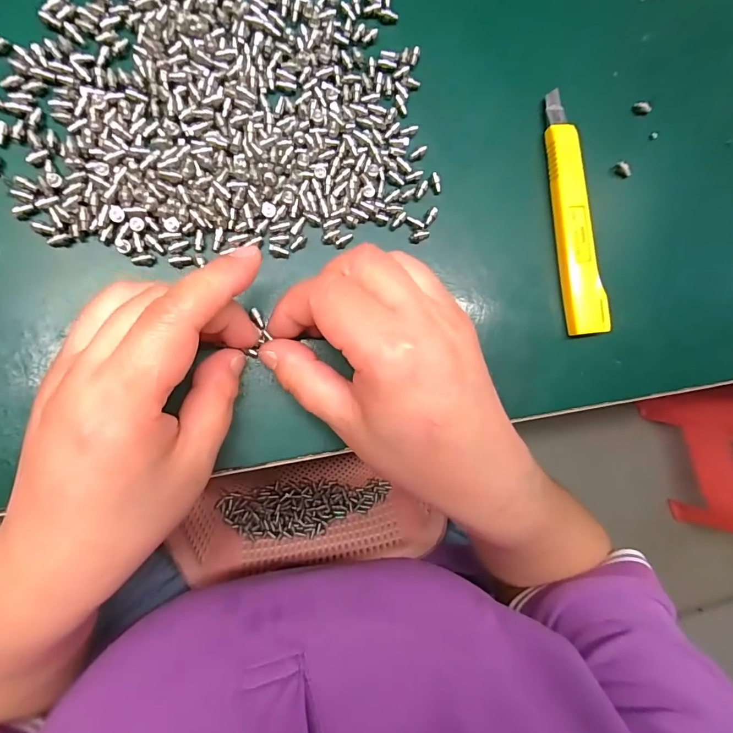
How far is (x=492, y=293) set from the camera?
230 millimetres

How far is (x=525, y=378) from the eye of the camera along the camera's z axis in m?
0.231

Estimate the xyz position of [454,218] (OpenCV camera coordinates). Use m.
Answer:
(0.047, -0.080, 0.230)

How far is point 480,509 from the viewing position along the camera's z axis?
0.623 feet

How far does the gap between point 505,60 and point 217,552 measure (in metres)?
0.411

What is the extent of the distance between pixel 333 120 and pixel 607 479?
4.497ft

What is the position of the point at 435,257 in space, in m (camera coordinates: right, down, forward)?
(0.037, -0.058, 0.227)

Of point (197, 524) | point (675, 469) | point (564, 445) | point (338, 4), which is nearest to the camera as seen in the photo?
point (338, 4)

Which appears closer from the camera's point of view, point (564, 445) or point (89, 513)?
point (89, 513)

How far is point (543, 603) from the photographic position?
26.4 centimetres

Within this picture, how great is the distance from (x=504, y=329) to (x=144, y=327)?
0.563ft

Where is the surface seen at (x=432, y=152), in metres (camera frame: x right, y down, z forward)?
(0.035, -0.114, 0.228)

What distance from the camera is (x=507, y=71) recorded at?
0.235 meters

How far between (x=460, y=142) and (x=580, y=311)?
0.112 meters

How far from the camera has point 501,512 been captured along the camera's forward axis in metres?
0.193

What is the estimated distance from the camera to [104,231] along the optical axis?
7.65 inches

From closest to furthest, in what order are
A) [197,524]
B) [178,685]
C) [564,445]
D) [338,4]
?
1. [178,685]
2. [338,4]
3. [197,524]
4. [564,445]

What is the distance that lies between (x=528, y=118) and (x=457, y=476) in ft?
0.658

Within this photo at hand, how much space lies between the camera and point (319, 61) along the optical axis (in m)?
0.215

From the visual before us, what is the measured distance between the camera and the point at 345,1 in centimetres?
21.9

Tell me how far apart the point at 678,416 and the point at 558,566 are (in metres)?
0.945

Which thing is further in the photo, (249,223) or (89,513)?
(249,223)

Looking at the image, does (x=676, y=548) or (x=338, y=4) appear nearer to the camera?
(x=338, y=4)
